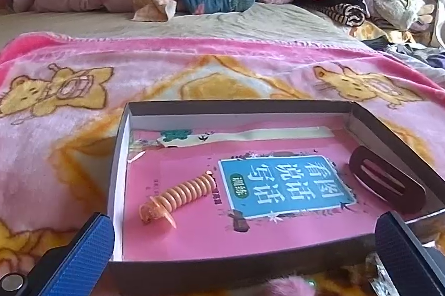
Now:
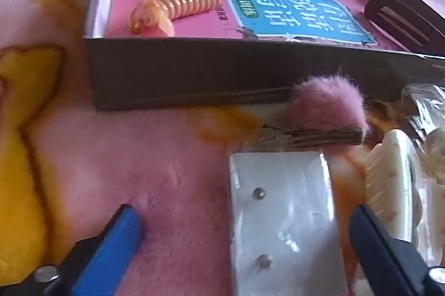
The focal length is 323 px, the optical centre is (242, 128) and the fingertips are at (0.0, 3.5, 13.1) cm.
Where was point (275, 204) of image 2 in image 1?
out of view
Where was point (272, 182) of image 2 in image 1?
out of view
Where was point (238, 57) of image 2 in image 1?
[223, 267]
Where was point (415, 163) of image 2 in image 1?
out of view
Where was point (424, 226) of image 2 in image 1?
out of view
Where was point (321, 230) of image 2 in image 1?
out of view
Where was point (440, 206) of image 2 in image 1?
out of view
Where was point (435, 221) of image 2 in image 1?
out of view
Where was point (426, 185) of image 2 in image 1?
out of view
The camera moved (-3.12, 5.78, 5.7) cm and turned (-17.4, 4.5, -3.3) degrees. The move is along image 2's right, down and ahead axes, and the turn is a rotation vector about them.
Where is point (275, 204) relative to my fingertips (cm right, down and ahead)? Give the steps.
Same point in image 1: out of view, so can't triangulate
Depth by eye ~ 11.9 cm
Right of the camera = (x - centre x) * depth / focal length = (275 - 242) * 11.9 / 323 = 1.2 cm
Down from the camera = (y - centre y) * depth / focal length = (204 - 128) * 11.9 / 323 = 2.8 cm
From the fingertips = (right, down, depth) - fingertips = (1.2, 2.8, 11.9) - (0.0, 3.5, 13.1) = (1.2, -0.7, -1.2) cm
Between the fingers? yes
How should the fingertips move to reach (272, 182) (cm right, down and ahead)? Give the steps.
Same point in image 1: out of view, so can't triangulate
Depth by eye ~ 12.5 cm
Right of the camera = (x - centre x) * depth / focal length = (272 - 242) * 12.5 / 323 = 1.2 cm
Down from the camera = (y - centre y) * depth / focal length = (182 - 128) * 12.5 / 323 = 2.1 cm
From the fingertips = (right, down, depth) - fingertips = (1.2, 2.1, 12.5) - (0.0, 3.5, 13.1) = (1.2, -1.4, -0.6) cm
Between the fingers? maybe
